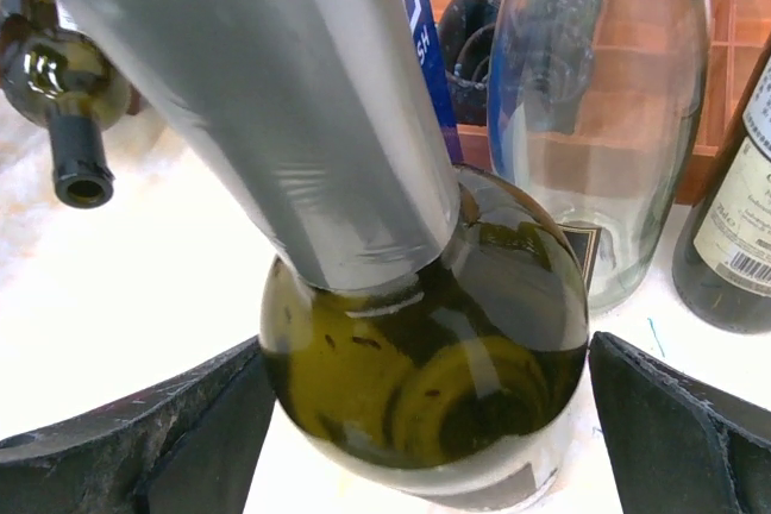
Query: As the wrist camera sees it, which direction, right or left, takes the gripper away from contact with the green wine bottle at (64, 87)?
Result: Right.
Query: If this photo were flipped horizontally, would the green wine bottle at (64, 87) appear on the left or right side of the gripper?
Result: Right.
